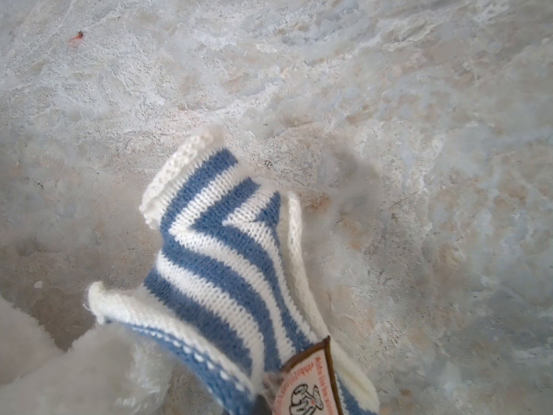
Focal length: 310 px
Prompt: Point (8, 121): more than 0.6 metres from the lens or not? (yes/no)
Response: no

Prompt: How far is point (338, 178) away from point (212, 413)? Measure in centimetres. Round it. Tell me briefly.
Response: As the crow flies, point (338, 178) to point (212, 413) is 17 centimetres.

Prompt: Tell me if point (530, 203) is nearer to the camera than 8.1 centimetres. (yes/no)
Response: no

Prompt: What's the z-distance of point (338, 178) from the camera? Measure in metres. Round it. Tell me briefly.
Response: Point (338, 178) lies at roughly 0.22 metres from the camera.

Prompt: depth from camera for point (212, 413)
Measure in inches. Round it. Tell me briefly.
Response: Point (212, 413) appears at a camera distance of 8 inches.

